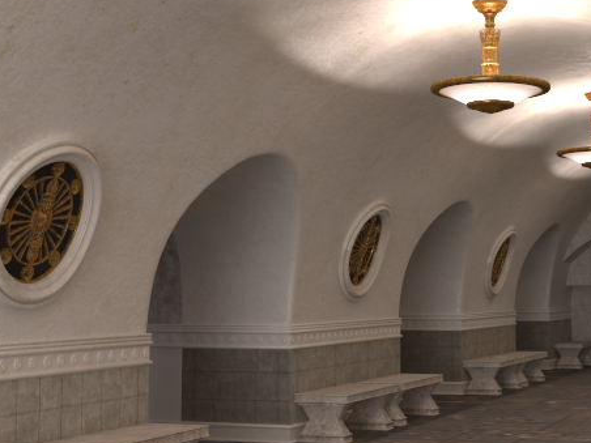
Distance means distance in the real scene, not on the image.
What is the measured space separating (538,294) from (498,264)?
4.30 meters

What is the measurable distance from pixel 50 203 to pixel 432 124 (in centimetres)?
584

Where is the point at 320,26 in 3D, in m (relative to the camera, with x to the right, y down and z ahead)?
(0.21, -1.58, 9.40)

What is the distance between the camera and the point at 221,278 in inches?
497

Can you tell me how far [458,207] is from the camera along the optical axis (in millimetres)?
16770

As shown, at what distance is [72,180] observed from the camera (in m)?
8.53

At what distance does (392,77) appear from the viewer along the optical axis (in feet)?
36.8

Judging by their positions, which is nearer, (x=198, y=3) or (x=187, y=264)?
(x=198, y=3)

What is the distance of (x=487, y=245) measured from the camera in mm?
18306

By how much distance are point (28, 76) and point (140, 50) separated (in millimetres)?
928

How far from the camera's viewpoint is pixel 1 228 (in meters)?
8.71

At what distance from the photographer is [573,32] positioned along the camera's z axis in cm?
1059

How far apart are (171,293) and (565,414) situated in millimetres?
5285

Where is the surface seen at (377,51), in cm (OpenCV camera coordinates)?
(74, -154, 1042)

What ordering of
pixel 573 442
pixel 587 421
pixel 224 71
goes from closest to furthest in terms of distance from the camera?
1. pixel 224 71
2. pixel 573 442
3. pixel 587 421

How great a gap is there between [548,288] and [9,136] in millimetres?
16949

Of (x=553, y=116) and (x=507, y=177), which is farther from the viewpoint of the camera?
(x=507, y=177)

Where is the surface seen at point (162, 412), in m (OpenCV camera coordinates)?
(-1.42, 2.06, 12.87)

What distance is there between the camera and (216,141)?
32.4ft

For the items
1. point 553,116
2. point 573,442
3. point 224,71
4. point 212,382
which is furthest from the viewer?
point 553,116

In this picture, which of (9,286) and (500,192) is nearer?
(9,286)

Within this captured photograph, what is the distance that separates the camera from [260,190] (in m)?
11.9

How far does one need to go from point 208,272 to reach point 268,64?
12.2 ft
